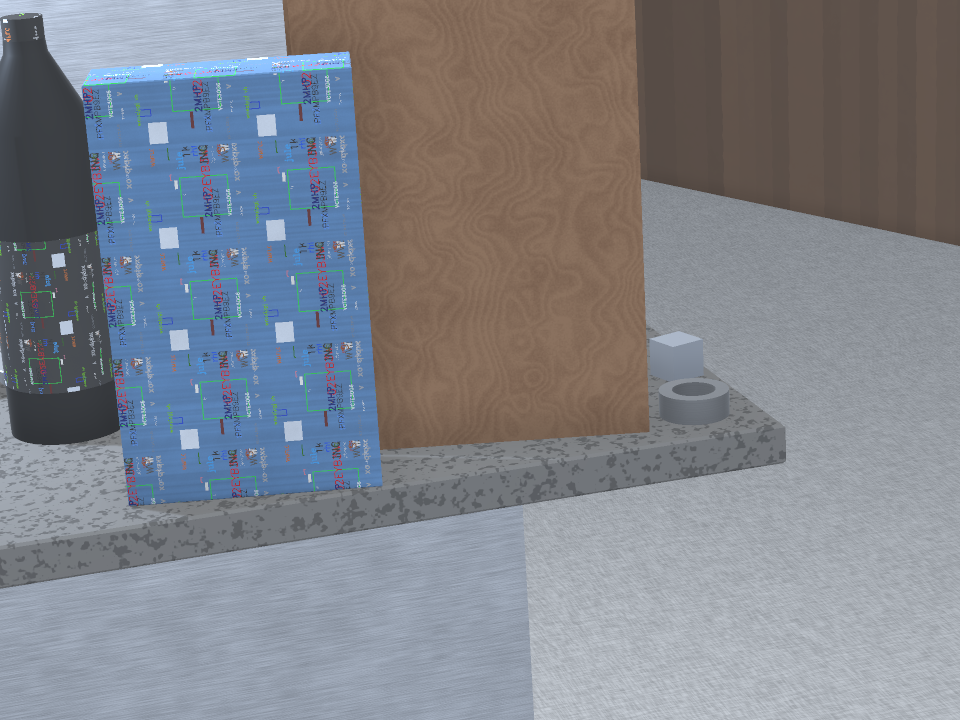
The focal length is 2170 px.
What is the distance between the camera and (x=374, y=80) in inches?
58.27

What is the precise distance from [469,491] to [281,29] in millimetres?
756

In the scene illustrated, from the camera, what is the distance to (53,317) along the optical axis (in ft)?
5.188

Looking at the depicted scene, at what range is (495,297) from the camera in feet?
5.017

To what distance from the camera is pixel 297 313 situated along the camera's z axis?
57.00 inches

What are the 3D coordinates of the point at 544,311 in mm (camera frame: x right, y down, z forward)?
(46, -34, 1534)

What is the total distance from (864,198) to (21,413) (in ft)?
14.491

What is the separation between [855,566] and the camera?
11.996 ft

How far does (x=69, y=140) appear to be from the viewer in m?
1.554

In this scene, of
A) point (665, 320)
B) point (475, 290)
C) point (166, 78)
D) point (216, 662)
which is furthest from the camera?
point (665, 320)

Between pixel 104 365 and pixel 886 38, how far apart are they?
4282mm

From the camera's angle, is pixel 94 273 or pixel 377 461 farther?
pixel 94 273

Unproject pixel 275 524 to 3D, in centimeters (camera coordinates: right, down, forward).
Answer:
(-13.9, 11.2, 147.3)

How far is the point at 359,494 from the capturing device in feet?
4.870

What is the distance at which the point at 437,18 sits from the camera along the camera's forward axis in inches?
57.83

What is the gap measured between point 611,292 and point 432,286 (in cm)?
12.6

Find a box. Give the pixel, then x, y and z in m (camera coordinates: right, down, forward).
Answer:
(235, 276), at (-0.162, -0.055, 1.437)

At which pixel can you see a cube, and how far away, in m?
(676,356), 1.661 m

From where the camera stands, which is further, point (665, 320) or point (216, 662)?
point (665, 320)
